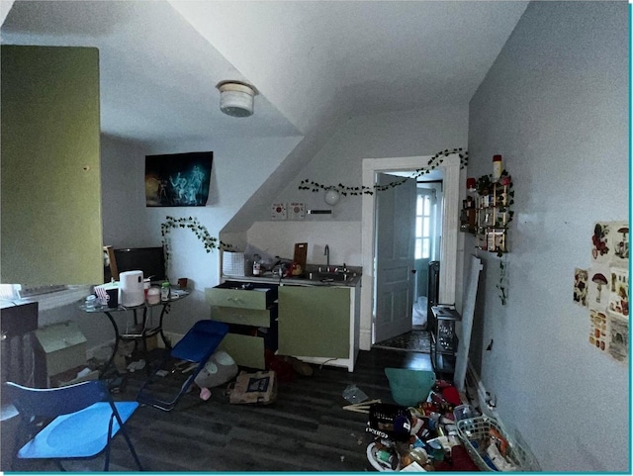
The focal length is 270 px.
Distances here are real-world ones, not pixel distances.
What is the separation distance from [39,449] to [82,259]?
38.1 inches

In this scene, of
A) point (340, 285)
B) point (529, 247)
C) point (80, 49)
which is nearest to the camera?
point (80, 49)

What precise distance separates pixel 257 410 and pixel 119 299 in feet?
4.37

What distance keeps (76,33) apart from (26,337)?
6.50 feet

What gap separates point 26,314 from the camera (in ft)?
5.52

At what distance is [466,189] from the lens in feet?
8.23

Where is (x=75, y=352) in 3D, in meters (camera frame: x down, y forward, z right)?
(0.87, 2.03, -1.83)

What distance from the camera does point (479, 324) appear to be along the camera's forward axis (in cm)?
210

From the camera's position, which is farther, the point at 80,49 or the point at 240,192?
the point at 240,192

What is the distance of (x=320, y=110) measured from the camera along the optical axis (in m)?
2.17

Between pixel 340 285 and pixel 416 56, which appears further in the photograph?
pixel 340 285

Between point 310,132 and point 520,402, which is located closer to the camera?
point 520,402

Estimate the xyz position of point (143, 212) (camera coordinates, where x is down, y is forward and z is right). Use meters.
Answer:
(-0.27, 2.83, -1.83)

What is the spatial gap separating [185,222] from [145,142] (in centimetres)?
87

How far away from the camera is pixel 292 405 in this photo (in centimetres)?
197

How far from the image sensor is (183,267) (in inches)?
109

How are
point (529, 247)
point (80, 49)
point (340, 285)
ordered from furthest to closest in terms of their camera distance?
point (340, 285)
point (529, 247)
point (80, 49)

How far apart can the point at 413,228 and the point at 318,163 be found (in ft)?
4.71

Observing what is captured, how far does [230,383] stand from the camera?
2.20 meters

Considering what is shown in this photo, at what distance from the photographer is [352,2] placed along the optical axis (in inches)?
50.2

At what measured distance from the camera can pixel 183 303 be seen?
279cm

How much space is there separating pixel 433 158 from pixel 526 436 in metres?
2.20

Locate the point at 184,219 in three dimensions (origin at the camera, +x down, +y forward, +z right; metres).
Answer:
(-0.19, 2.72, -1.35)
